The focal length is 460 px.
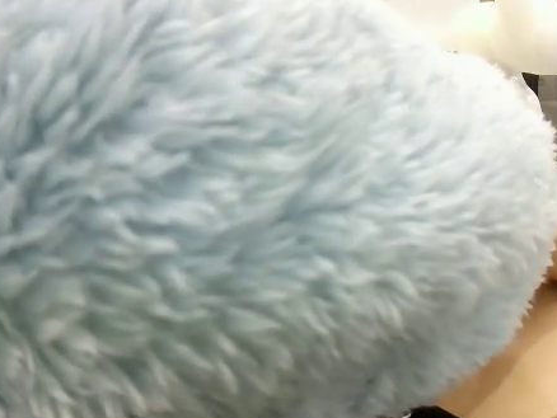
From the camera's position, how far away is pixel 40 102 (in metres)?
0.05

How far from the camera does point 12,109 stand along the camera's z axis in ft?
0.18

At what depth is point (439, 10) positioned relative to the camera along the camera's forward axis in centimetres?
205.4

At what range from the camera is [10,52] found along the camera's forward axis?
0.05 metres

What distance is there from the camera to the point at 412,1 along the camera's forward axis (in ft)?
6.90

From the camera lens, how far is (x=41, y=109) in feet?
0.18

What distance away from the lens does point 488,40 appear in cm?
61.5
